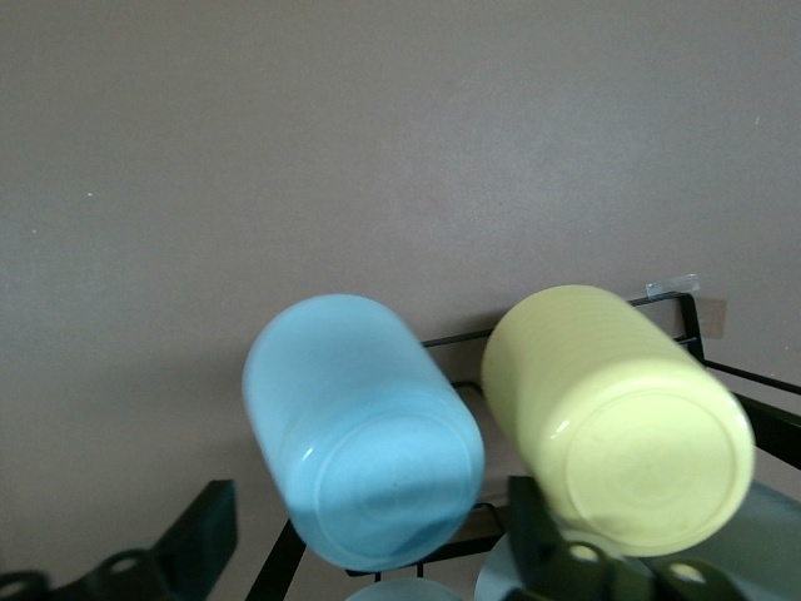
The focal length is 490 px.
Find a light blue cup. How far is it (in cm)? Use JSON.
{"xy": [363, 438], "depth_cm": 13.1}
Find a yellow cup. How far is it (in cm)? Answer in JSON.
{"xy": [618, 420], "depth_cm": 12.8}
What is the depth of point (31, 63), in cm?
27.9
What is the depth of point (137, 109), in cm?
28.1
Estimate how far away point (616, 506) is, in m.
0.13
